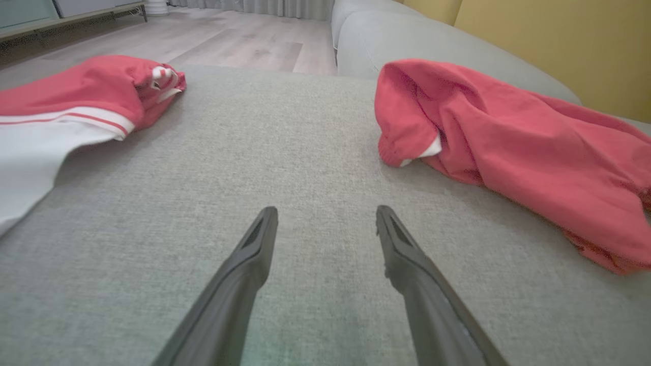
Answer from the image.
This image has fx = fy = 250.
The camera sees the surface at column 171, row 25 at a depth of 212 cm.
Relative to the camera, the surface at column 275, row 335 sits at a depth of 11 cm.
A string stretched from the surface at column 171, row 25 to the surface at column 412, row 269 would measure 290 cm.
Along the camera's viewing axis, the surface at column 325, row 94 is 28 cm out.
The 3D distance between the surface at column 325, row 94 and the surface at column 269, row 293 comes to 23 cm.
